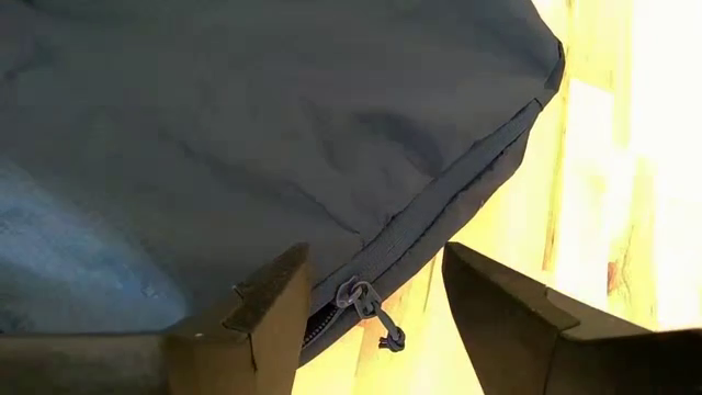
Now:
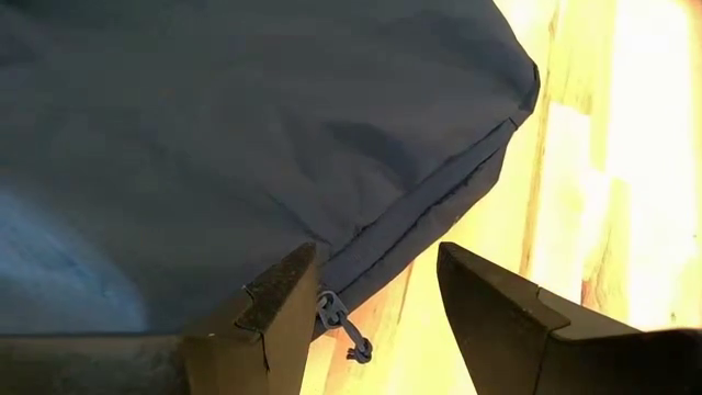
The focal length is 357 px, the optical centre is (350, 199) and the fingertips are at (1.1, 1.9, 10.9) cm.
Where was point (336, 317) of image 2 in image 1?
[370, 307]
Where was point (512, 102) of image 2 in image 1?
[538, 82]
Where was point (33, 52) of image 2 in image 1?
[48, 50]
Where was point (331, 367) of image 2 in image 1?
[361, 355]
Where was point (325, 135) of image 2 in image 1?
[349, 125]
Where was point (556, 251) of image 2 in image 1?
[581, 235]
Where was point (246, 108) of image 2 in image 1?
[269, 100]
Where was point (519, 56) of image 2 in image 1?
[543, 32]
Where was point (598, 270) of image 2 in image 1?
[624, 252]
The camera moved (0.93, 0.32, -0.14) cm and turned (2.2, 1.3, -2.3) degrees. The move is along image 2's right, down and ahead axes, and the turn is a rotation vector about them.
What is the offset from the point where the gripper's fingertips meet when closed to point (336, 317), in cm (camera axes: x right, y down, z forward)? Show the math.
In image 1: (370, 307)
Lens distortion: small
Without the rotation = (370, 307) rotated by (-2.2, -1.3, 2.3) degrees = (357, 323)
Shift in x = 357 - 336 = 21 px
Pixels from centre = 357 - 350 = 7 px
Depth = (focal length · move right - pixels from centre · move ahead) / shift = (357 · 0.93 - 7 · (-0.14)) / 21 = (332.01 - (-0.98)) / 21 = 332.99 / 21 = 15.9 cm
Right of the camera = (x - centre x) · depth / focal length = (336 - 350) · 15.9 / 357 = -0.6 cm
Down from the camera = (y - centre y) · depth / focal length = (317 - 199) · 15.9 / 357 = 5.3 cm
From the fingertips = (right, down, depth) - fingertips = (-0.6, 5.3, 15.9) - (1.1, 1.9, 10.9) = (-1.7, 3.4, 5.0) cm
Between the fingers? no
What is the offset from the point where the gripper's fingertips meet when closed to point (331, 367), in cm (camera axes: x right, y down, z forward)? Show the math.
In image 1: (361, 355)
Lens distortion: small
Without the rotation = (361, 355) rotated by (-2.2, -1.3, 2.3) degrees = (346, 372)
Shift in x = 346 - 331 = 15 px
Pixels from centre = 346 - 350 = -4 px
Depth = (focal length · move right - pixels from centre · move ahead) / shift = (357 · 0.93 - (-4) · (-0.14)) / 15 = (332.01 - 0.56) / 15 = 331.45 / 15 = 22.1 cm
Right of the camera = (x - centre x) · depth / focal length = (331 - 350) · 22.1 / 357 = -1.2 cm
Down from the camera = (y - centre y) · depth / focal length = (367 - 199) · 22.1 / 357 = 10.4 cm
From the fingertips = (right, down, depth) - fingertips = (-1.2, 10.4, 22.1) - (1.1, 1.9, 10.9) = (-2.3, 8.5, 11.2) cm
Between the fingers? no
